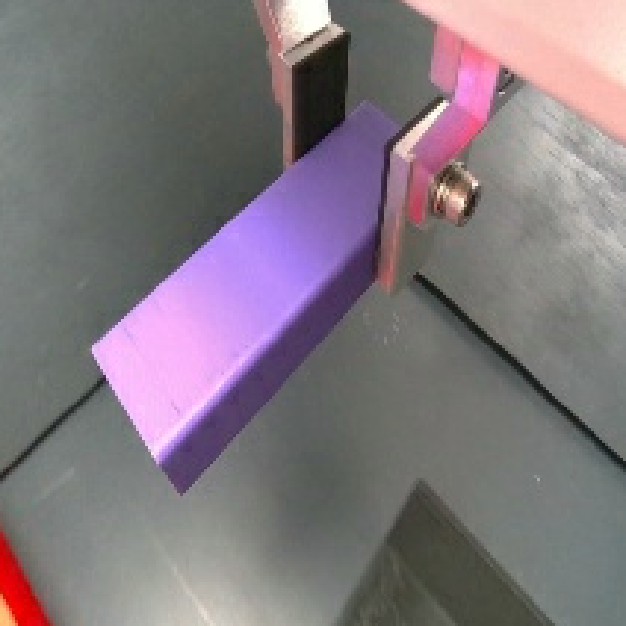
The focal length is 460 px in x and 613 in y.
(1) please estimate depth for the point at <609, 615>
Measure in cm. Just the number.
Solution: 28.9
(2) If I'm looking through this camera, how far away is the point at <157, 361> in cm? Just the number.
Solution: 11.4
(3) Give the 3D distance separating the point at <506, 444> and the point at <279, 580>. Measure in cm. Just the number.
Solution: 17.8
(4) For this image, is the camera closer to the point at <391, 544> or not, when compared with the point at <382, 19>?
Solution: yes
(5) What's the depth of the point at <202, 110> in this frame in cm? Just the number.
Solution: 36.7
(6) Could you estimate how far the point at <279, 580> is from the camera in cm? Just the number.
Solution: 29.4
